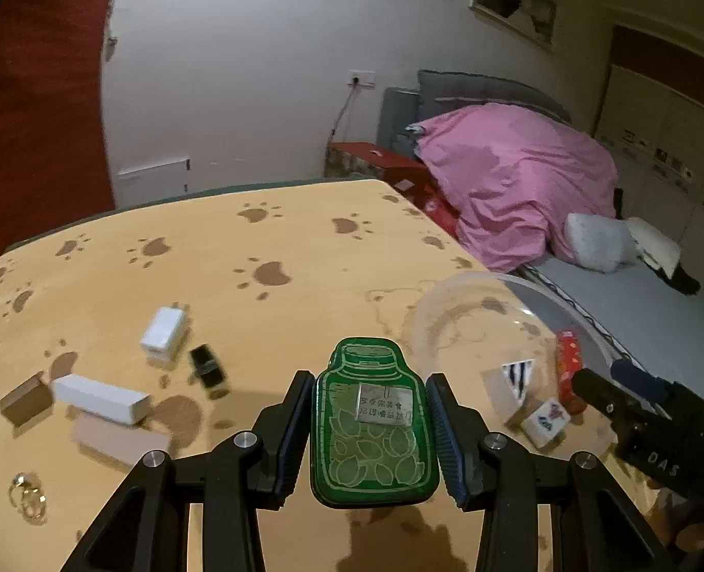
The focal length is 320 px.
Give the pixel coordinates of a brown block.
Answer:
(24,402)

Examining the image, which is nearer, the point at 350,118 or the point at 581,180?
the point at 581,180

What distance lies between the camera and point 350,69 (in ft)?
4.746

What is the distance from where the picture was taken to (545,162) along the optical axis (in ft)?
3.558

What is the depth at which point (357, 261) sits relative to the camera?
1.210ft

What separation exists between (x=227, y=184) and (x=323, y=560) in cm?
173.4

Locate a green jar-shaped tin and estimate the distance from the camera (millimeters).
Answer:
[374, 425], 92 millimeters

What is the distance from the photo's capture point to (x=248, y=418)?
20.6 centimetres

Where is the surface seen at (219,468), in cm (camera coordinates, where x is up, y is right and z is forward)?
(-4.4, -3.3, 6.3)

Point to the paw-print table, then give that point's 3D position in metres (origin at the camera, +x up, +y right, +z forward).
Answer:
[276,238], at (0.060, -0.094, 0.384)

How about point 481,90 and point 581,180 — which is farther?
point 481,90

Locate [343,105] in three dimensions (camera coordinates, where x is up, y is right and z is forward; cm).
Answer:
(101.2, -5.9, 157.2)

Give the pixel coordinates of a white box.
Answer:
(101, 399)

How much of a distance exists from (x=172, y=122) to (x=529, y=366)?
5.570 ft

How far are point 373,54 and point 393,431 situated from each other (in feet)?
6.248

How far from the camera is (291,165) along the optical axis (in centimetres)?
166.2

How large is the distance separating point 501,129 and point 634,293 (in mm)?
1017

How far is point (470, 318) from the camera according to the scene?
317 millimetres

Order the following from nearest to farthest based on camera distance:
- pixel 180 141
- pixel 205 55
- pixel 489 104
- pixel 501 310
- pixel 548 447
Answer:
pixel 548 447, pixel 501 310, pixel 205 55, pixel 180 141, pixel 489 104

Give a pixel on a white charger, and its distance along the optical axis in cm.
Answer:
(163, 333), 22.6 cm

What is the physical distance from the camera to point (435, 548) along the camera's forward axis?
14.4 cm

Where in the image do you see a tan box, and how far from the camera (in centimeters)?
(119, 440), 15.5 centimeters

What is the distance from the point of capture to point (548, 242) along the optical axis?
1.156 metres
